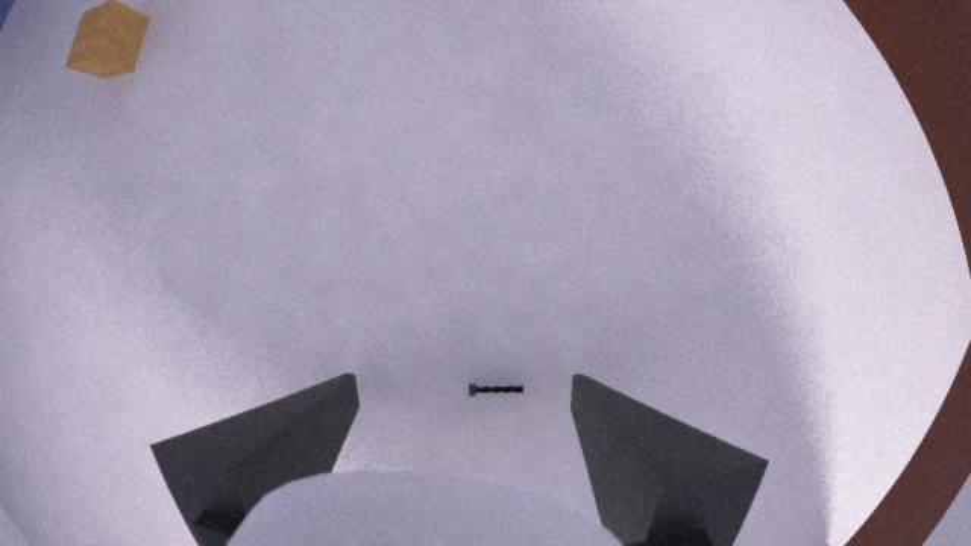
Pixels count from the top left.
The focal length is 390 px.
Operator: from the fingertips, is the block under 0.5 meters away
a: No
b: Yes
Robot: b
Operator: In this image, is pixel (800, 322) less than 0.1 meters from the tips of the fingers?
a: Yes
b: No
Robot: b
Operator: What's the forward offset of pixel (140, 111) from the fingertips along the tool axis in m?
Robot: 0.006 meters
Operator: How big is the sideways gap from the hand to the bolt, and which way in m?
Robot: right by 0.011 meters
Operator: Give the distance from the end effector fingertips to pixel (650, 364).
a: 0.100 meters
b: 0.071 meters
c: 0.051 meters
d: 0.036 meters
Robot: b
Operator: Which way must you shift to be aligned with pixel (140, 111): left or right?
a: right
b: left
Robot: b
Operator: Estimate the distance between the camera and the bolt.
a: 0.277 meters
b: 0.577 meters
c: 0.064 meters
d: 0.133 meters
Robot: d
